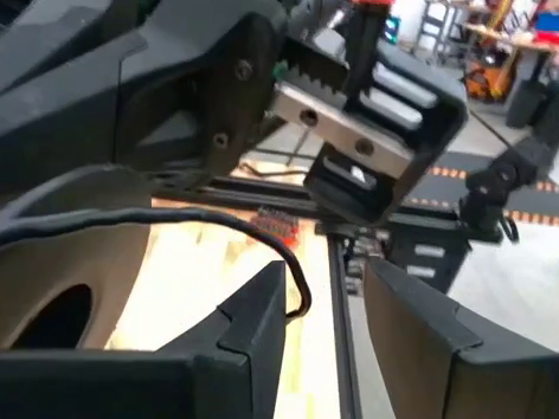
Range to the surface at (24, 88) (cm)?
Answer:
about 7.3 cm
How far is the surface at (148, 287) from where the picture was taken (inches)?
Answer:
about 17.3 in
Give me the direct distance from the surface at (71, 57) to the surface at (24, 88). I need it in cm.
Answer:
about 1.6 cm
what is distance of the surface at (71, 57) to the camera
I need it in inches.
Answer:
about 3.3 in
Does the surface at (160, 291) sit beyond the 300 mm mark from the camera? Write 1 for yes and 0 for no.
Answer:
1
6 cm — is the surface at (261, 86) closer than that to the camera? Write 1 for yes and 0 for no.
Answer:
0
